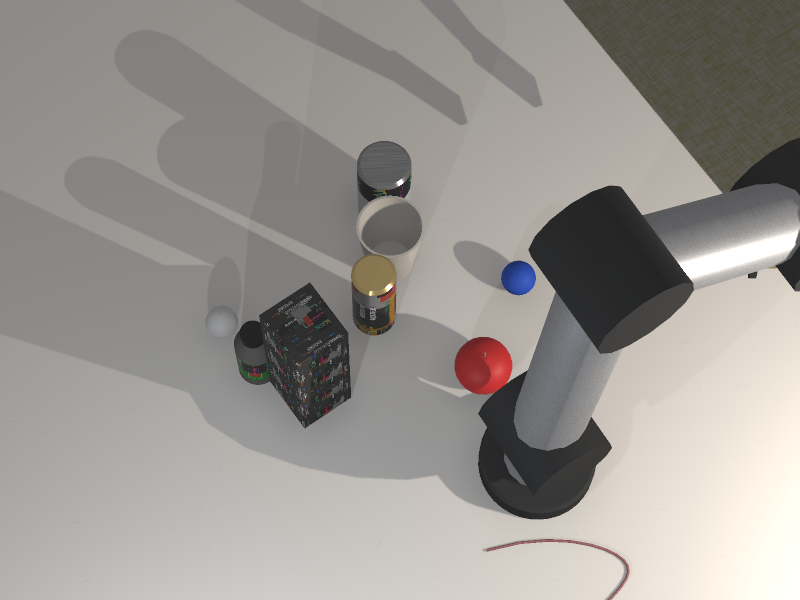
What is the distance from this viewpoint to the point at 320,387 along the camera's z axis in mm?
2043

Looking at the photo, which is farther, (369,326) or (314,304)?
(369,326)

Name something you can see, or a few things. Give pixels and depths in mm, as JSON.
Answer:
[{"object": "cup", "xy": [391, 231], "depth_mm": 2204}, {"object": "can", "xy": [383, 172], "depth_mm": 2129}]

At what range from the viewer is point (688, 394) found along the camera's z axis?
2.154 m

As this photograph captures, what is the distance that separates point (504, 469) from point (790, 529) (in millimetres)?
345

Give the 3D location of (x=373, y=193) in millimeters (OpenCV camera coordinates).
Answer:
(-32, -128, 2140)

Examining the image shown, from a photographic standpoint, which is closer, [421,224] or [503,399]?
[503,399]

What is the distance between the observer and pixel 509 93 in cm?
231.2

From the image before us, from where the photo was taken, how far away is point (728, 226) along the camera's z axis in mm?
1653

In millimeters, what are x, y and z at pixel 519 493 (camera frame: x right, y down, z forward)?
(139, 225, 2067)

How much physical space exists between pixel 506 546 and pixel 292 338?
0.369 meters

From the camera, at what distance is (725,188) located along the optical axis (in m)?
3.061

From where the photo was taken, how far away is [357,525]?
2.086m

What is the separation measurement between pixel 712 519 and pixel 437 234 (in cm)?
48.9

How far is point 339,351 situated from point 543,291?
338 millimetres

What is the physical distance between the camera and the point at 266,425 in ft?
6.998

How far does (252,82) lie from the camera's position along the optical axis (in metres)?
2.314
